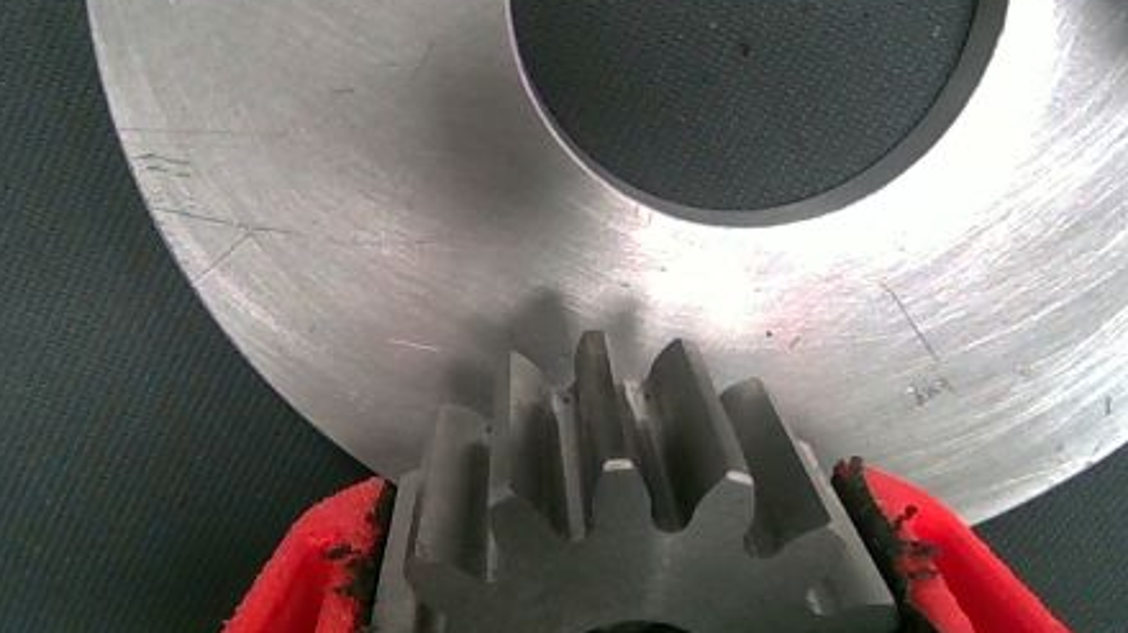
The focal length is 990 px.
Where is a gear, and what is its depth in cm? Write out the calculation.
Position in the image: (634, 598)
Opposite edges: (378, 599), (890, 599)
Span in pixels = 890 - 378 = 512 px
True span ≈ 3.9 cm
Distance = focal length · true span / span in pixels = 990 · 3.9 / 512 = 7.5 cm
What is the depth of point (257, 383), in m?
0.12
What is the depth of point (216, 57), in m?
0.10
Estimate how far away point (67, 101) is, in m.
0.11
